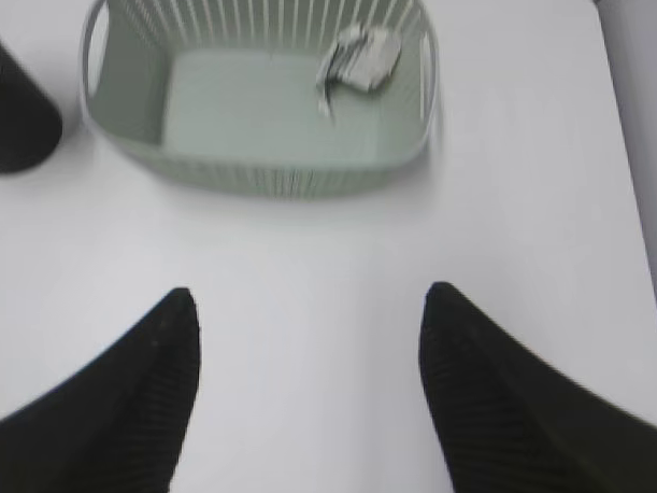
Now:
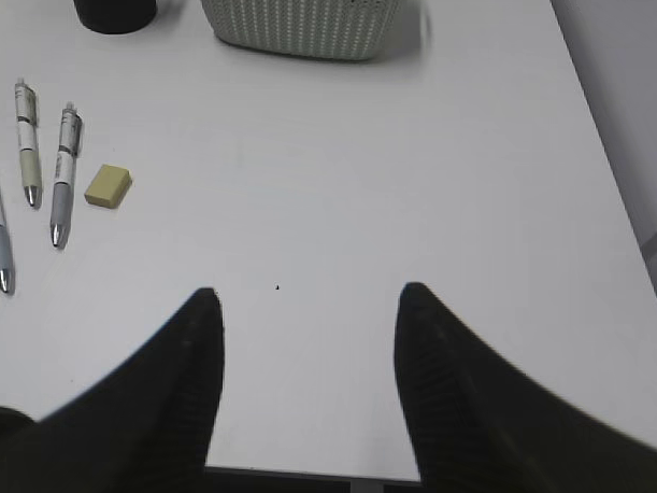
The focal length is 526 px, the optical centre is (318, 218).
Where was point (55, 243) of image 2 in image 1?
out of view
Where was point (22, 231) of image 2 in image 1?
out of view
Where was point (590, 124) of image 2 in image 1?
[637, 270]
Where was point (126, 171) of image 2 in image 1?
hidden
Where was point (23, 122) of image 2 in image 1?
out of view
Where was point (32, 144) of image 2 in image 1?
out of view
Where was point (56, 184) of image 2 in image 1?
out of view
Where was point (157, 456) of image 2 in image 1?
on the gripper
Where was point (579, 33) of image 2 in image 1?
[638, 103]
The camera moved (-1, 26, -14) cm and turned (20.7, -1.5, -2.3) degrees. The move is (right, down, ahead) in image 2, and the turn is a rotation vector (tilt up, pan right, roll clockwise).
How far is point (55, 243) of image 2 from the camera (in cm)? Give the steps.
In image 1: out of view, so can't triangulate
Estimated depth ≈ 36.7 cm
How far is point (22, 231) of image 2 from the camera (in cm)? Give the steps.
In image 1: out of view, so can't triangulate
Estimated depth ≈ 37.3 cm
